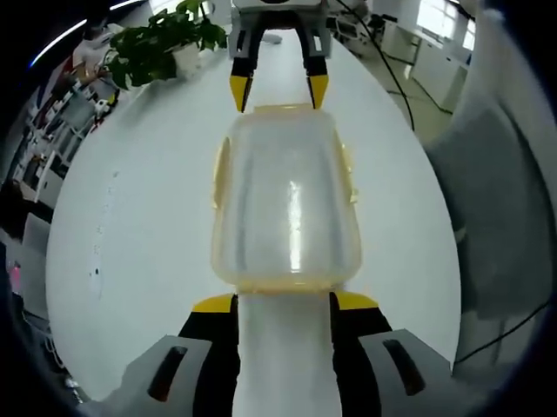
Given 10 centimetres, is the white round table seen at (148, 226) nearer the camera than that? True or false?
false
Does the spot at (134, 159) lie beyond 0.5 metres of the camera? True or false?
false
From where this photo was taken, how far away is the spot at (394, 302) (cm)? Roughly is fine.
It's roughly 16 centimetres from the lens.
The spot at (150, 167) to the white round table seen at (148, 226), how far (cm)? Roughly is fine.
roughly 12 centimetres
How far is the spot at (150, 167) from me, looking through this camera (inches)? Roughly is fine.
About 10 inches from the camera.
